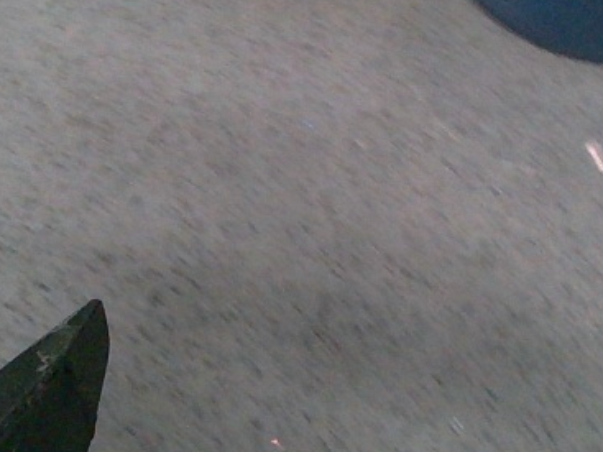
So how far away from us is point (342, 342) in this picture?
0.242 metres.
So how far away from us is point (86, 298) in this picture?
0.246 metres.
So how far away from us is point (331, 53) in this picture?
0.297 metres.
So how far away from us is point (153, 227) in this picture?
0.259 metres.
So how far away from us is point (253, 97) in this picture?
0.286 metres.
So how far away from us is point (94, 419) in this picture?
0.098 metres.
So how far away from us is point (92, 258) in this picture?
0.253 metres.
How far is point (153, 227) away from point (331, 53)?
0.114 metres.
